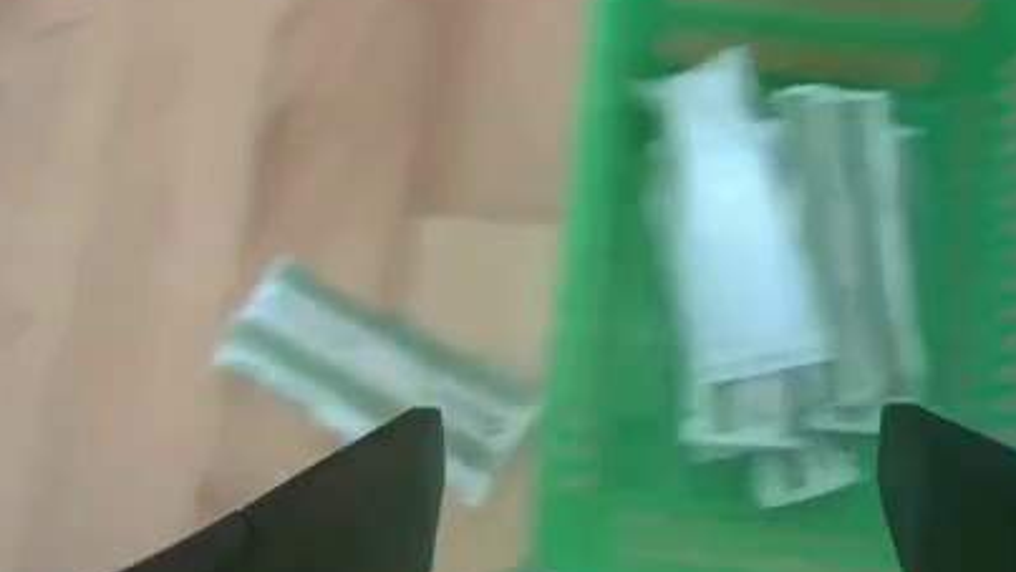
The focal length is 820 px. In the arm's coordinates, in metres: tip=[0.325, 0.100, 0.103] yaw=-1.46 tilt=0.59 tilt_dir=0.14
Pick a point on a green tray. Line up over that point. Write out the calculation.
Green tray: at (825, 248)
Where the gripper would land: (645, 464)
Offset right in the image ≈ 0.047 m
Offset up in the image ≈ 0.056 m
Image right, in the arm's axes = (cos(yaw), sin(yaw)) = (cos(-1.46), sin(-1.46)) = (0.111, -0.994)
Image up, in the arm's axes = (-sin(yaw), cos(yaw)) = (0.994, 0.111)
Move = offset right * image right + offset up * image up = 0.047 * (0.111, -0.994) + 0.056 * (0.994, 0.111) = (0.061, -0.041) m
New position = tip + move = (0.325, 0.100) + (0.061, -0.041) = (0.386, 0.059) m
Distance to move = sqrt(0.061^2 + (-0.041)^2) = 0.073 m
Lined up before the move (within 0.02 m)? 0.073 >= 0.02, so no
